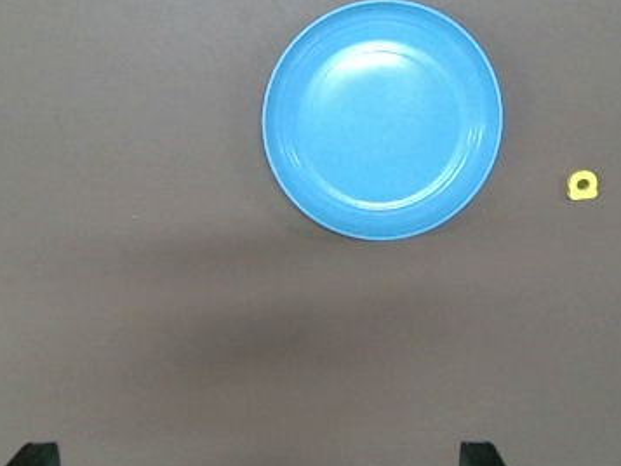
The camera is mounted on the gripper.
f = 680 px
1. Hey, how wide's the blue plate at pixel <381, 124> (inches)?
8 in.
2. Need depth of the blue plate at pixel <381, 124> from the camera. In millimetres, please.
569 mm.
